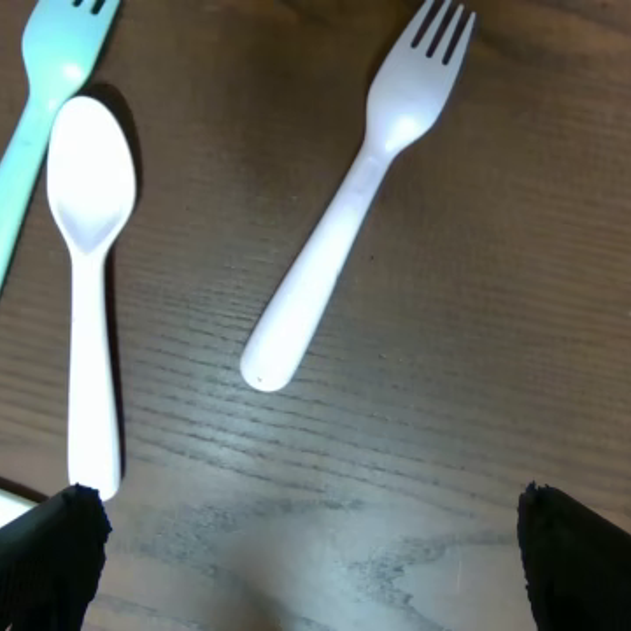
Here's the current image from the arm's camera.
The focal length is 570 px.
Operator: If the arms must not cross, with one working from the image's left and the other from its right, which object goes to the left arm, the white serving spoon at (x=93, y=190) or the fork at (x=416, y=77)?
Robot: the white serving spoon
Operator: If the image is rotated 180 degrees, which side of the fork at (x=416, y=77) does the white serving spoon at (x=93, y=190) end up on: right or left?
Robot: right
